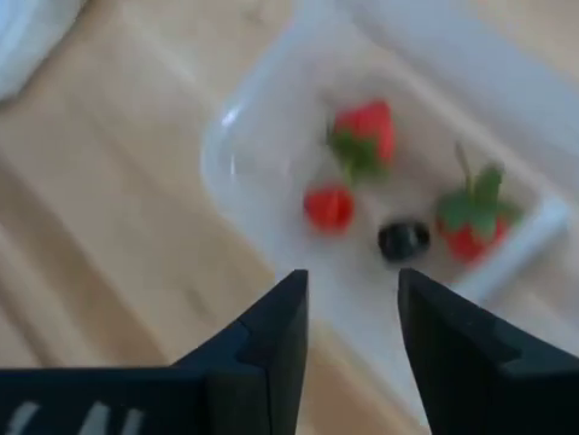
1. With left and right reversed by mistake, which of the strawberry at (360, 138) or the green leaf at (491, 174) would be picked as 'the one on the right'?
The strawberry
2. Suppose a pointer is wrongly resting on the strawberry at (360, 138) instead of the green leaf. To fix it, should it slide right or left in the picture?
Right
